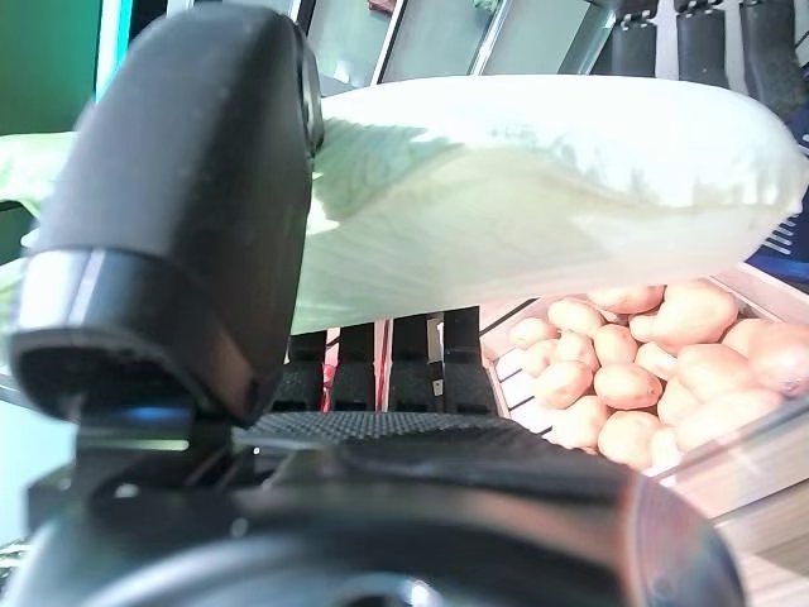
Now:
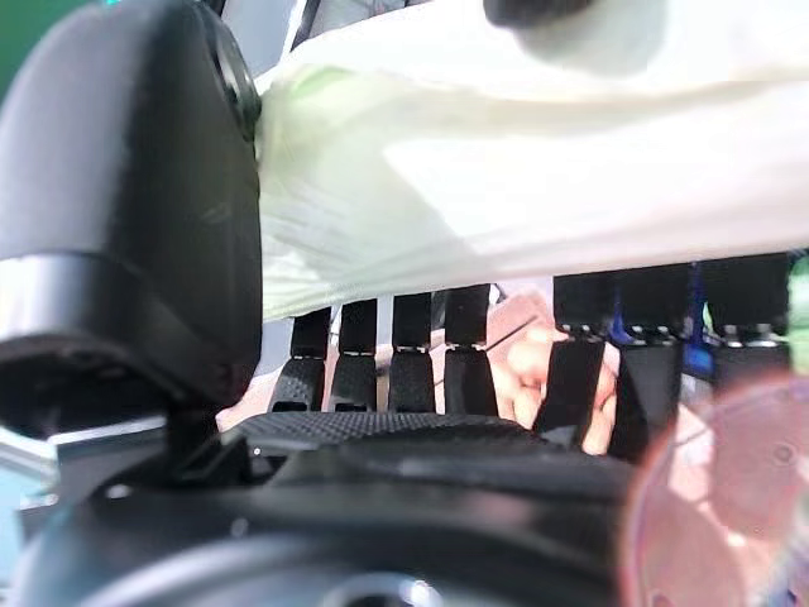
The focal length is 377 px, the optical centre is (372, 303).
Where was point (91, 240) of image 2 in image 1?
moved
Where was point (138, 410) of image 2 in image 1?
on the gripper
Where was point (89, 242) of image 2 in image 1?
moved
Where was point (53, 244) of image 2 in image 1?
moved
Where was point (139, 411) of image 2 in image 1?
on the gripper
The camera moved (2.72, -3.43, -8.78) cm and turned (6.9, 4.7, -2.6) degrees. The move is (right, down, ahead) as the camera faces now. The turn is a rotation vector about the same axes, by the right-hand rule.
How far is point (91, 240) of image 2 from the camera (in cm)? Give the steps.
Same point in image 1: it moved, so can't triangulate
Depth by eye ≈ 4.3 cm
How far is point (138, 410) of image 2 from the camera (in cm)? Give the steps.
Same point in image 1: it moves with the camera, so can't triangulate
Depth by eye ≈ 5.1 cm
